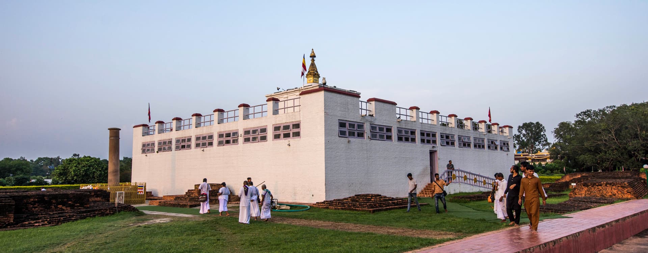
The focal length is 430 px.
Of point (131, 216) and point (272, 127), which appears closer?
point (131, 216)

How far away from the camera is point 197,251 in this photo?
369 inches

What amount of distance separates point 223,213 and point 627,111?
5081 cm

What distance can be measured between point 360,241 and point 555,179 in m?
40.9

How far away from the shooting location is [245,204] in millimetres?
14516

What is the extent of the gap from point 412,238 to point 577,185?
16.9 meters

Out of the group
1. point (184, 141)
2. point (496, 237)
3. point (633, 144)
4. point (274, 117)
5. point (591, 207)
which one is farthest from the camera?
point (633, 144)

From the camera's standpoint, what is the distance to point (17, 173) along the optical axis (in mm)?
69500

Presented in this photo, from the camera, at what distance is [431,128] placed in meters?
28.4

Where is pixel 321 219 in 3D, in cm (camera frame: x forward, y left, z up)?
(1530, 9, -332)

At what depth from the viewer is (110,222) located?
15.4 m

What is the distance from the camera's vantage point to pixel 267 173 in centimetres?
2383

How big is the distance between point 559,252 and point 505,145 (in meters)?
29.9

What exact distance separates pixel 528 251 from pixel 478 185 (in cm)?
2408

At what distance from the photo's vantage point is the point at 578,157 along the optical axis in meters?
51.7

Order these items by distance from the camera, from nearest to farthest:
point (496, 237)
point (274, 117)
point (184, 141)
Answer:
point (496, 237) < point (274, 117) < point (184, 141)

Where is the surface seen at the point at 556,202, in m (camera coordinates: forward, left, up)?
(20.34, -10.97, -3.60)

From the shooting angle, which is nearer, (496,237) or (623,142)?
(496,237)

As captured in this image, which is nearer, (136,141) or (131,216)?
(131,216)

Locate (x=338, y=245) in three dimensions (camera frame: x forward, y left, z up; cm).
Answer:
(953, -32, -263)

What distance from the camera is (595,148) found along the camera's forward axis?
164 feet

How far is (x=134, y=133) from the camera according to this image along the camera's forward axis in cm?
3494

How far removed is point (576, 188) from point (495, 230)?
1449 centimetres
